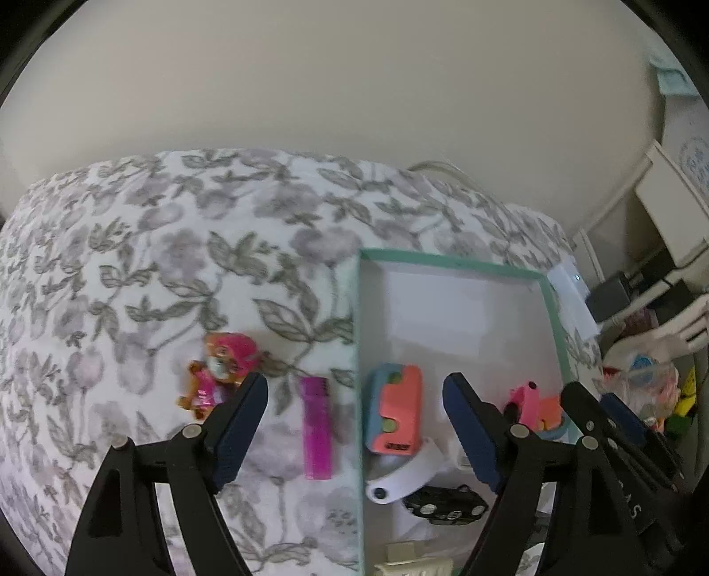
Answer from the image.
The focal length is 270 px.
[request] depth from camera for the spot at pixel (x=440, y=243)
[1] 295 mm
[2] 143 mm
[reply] 1
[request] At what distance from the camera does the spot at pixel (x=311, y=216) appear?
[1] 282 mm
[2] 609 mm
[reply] 1
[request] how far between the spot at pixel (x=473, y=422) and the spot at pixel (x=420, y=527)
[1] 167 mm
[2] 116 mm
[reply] 1
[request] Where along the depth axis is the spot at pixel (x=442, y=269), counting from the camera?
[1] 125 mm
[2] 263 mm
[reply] 2
